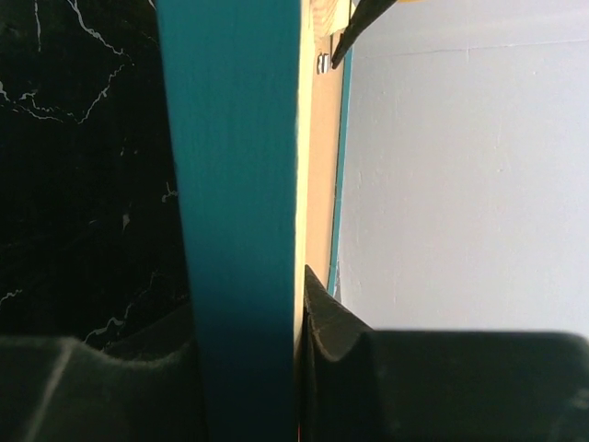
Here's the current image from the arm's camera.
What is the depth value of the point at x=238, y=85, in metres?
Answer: 0.054 m
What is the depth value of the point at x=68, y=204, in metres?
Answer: 0.120 m
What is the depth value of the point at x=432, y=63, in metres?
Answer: 0.669 m
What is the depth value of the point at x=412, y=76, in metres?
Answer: 0.680 m
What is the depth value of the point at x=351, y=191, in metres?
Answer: 0.746 m
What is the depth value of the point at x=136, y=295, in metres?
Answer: 0.152 m
